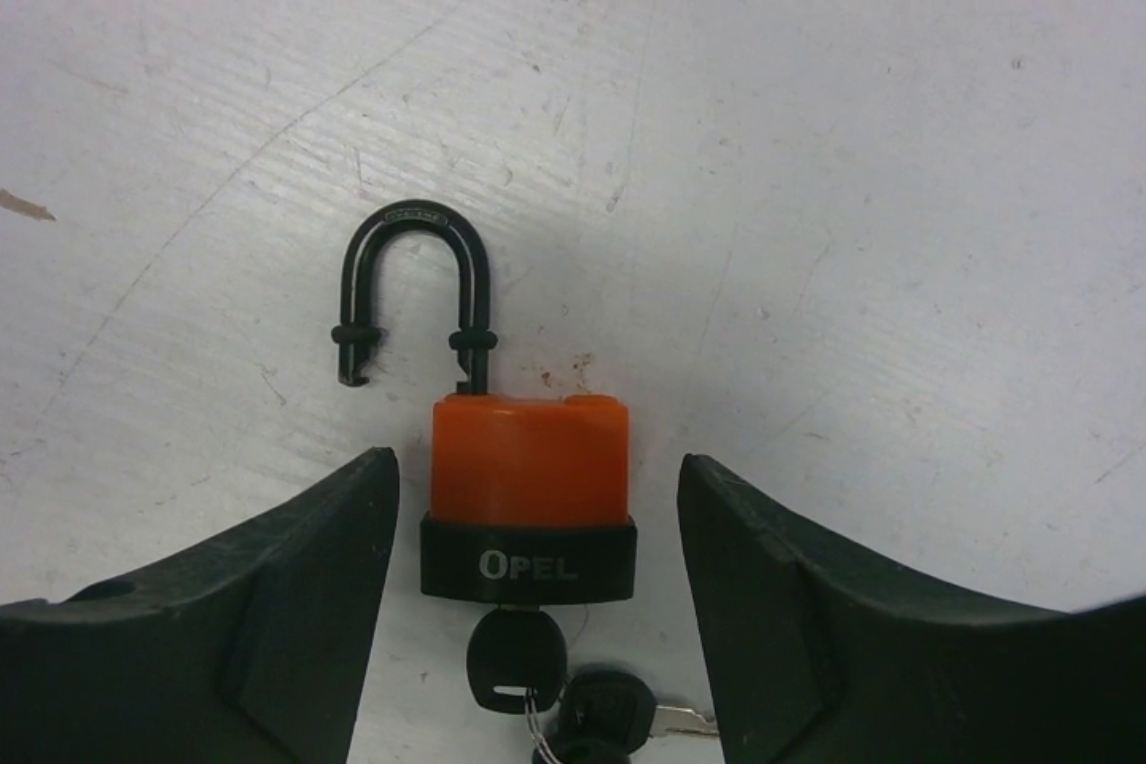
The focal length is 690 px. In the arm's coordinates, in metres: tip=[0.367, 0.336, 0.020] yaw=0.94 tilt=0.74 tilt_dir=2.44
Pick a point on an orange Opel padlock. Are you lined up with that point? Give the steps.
Orange Opel padlock: at (530, 494)
Going straight down, the gripper lands at: (536, 465)
Gap right in the picture ≈ -0.002 m
Gap up in the picture ≈ -0.004 m
Picture right, in the arm's axes = (cos(yaw), sin(yaw)) = (cos(0.94), sin(0.94)) = (0.590, 0.808)
Picture up, in the arm's axes = (-sin(yaw), cos(yaw)) = (-0.808, 0.590)
Move = gap right × picture right + gap up × picture up = -0.002 × (0.590, 0.808) + (-0.004) × (-0.808, 0.590) = (0.002, -0.004) m
Target = tip + move = (0.367, 0.336) + (0.002, -0.004) = (0.369, 0.332) m
Distance to move = √(0.002² + (-0.004)²) = 0.004 m
Lined up (within 0.02 m)? 0.004 < 0.02, so yes
